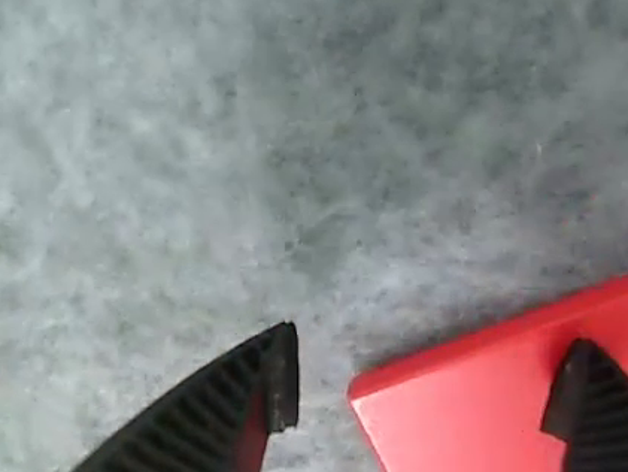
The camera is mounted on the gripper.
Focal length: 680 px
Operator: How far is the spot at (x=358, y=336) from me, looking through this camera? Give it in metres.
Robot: Around 0.141 metres
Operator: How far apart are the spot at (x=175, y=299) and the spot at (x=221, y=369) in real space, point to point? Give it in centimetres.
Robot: Around 4.1 centimetres
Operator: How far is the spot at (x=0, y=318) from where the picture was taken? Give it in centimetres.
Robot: Around 15.9 centimetres
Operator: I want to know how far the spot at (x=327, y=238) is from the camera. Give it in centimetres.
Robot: Around 13.6 centimetres
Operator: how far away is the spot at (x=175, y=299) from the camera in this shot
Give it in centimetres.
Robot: Around 14.8 centimetres
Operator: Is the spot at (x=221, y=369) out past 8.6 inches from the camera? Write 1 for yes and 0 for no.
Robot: 0
